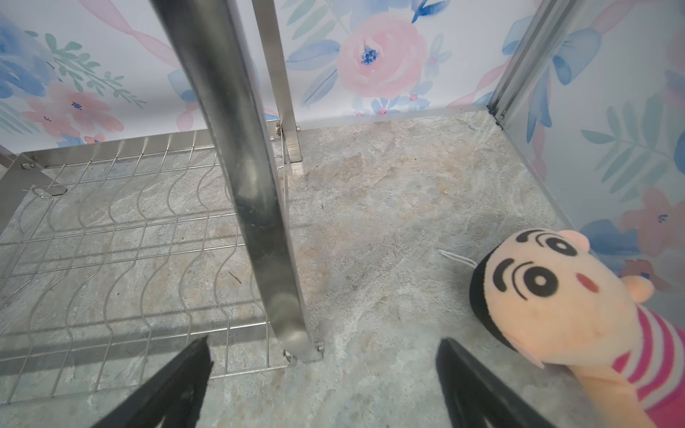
Input: For this image, is the camera closer to the pink plush doll at (556,296) or not, when compared with the spot at (402,160)?
Output: Yep
Input: Would you say the spot at (317,371) or the spot at (445,57) is farther from the camera? Reply in plain English.
Output: The spot at (445,57) is the more distant one.
Input: Which has the lower depth value, the spot at (595,89) or the spot at (348,400)? Reply in plain English.
Output: The spot at (348,400).
Input: does the spot at (480,337) sit further than 50 cm away from the lens
Output: Nope
